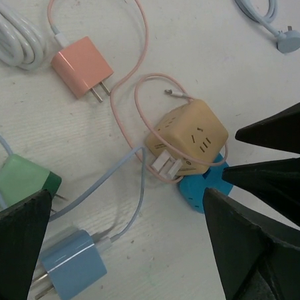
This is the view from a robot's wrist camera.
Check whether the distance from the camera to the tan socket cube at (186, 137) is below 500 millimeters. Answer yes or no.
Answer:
yes
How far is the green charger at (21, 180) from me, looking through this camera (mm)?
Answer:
192
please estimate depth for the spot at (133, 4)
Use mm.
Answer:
306
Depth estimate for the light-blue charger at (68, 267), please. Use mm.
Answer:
203
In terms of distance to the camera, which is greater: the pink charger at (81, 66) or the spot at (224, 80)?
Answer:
spot at (224, 80)
